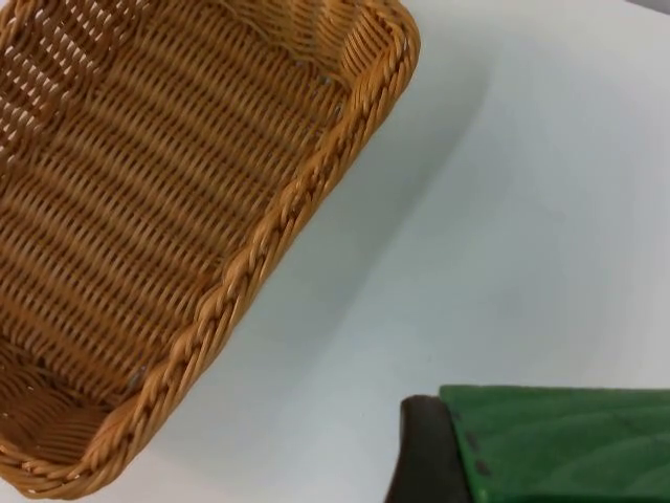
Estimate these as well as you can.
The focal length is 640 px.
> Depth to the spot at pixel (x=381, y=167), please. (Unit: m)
Roughly 0.372 m.
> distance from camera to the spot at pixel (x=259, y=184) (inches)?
Roughly 14.2 in.
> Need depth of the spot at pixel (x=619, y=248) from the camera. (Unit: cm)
Roughly 35.7 cm.
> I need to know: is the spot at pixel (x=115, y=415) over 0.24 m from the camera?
yes
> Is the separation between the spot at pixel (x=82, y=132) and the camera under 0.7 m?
yes
